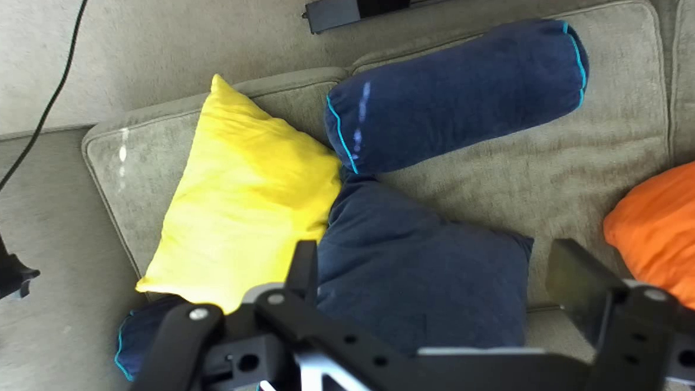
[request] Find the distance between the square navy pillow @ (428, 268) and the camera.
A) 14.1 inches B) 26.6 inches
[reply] B) 26.6 inches
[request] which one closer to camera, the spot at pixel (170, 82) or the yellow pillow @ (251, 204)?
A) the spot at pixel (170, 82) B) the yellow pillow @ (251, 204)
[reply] B) the yellow pillow @ (251, 204)
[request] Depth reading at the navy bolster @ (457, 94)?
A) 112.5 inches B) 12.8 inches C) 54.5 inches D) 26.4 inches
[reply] D) 26.4 inches
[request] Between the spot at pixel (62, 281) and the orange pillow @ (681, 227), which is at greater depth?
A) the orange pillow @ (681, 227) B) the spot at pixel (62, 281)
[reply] B) the spot at pixel (62, 281)
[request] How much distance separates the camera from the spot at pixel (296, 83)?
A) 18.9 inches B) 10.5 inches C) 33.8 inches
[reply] C) 33.8 inches
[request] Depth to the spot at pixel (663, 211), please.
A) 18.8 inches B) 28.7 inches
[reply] B) 28.7 inches
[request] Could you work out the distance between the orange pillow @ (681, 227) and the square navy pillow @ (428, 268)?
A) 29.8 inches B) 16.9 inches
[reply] B) 16.9 inches
